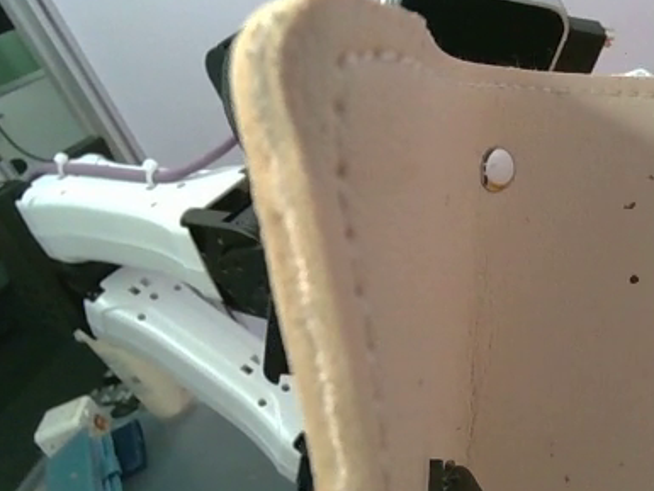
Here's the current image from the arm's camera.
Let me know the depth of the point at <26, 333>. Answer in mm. 3880 mm
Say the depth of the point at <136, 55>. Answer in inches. 27 in
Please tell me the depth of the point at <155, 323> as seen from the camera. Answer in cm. 48 cm
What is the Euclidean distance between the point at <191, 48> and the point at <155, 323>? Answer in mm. 311 mm
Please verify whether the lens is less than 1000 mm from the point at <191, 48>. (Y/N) Y
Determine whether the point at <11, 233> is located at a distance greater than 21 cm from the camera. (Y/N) Y
